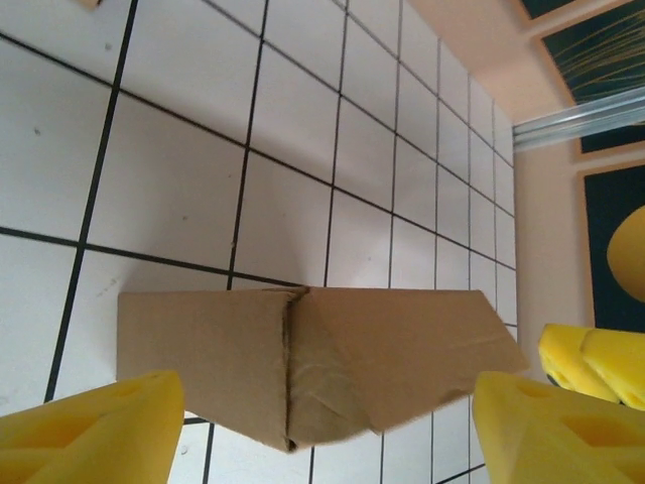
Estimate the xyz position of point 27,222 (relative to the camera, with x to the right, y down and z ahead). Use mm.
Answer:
(-153, -11, 207)

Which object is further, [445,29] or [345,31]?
[445,29]

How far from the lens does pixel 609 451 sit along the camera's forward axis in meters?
0.059

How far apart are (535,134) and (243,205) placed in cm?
69.5

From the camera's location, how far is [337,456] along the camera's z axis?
1.155 feet

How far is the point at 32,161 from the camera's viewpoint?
0.211 m

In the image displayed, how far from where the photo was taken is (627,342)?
0.184 metres

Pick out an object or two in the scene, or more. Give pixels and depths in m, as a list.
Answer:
- box (302, 358): 0.131 m
- wooden side wall (544, 222): 0.743 m

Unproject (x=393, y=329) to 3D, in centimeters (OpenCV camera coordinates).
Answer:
(2.8, 3.2, 15.2)

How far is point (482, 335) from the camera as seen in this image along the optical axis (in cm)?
19.6

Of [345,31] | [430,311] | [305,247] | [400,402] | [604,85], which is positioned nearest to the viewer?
[400,402]

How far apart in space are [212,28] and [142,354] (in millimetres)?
240

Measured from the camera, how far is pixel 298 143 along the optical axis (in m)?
0.355

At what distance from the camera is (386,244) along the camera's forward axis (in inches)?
17.23

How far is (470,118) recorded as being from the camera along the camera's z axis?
0.637 metres

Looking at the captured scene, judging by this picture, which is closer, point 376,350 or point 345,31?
point 376,350

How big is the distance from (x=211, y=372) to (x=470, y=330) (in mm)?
121

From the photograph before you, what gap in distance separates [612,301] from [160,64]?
0.736 meters
